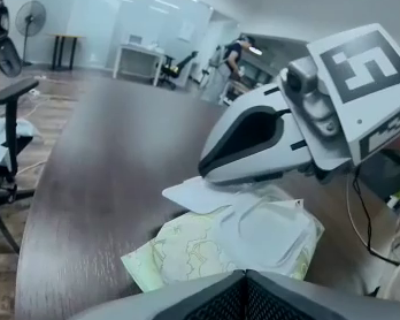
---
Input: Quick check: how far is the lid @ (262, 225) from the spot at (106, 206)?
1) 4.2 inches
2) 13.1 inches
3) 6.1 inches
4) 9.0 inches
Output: 3
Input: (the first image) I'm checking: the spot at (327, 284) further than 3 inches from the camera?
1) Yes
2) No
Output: 1
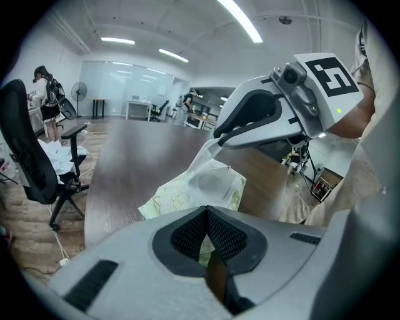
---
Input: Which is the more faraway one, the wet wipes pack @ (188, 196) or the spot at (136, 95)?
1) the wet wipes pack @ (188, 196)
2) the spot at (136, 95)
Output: 2
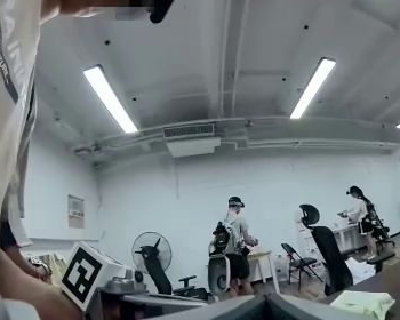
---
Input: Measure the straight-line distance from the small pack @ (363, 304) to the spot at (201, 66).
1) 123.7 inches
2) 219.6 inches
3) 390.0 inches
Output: 1
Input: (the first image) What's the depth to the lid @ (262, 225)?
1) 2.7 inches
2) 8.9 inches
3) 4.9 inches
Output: 3
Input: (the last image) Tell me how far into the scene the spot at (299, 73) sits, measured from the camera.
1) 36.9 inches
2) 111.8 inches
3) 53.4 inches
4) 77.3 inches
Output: 2
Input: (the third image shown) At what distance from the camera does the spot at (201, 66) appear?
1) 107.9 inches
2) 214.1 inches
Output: 1
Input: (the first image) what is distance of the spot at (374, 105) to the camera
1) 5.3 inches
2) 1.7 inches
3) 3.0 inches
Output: 3
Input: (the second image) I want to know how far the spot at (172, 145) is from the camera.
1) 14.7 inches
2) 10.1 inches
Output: 1
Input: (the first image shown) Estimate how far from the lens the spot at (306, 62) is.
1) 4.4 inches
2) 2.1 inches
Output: 1
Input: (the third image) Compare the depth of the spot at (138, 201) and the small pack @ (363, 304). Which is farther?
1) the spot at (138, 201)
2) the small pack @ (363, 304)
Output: 1
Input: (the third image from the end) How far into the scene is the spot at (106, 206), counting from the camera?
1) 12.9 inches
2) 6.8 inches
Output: 2
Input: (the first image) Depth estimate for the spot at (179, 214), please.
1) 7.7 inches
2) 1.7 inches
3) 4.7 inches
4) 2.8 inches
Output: 1
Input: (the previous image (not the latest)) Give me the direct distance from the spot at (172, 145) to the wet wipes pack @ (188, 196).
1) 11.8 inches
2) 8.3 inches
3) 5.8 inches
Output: 1
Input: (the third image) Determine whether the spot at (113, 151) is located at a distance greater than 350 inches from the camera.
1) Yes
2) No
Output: 2
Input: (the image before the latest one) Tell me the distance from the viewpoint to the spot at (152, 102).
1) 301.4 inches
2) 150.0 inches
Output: 2
